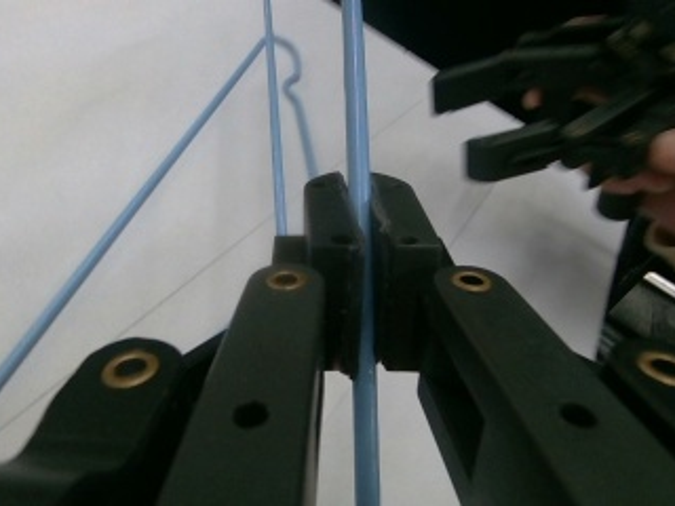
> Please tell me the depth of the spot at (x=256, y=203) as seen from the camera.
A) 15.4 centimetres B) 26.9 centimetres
B)
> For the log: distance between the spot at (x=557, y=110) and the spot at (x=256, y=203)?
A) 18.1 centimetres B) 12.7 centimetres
A)
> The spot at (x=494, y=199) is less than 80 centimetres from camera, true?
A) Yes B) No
A)
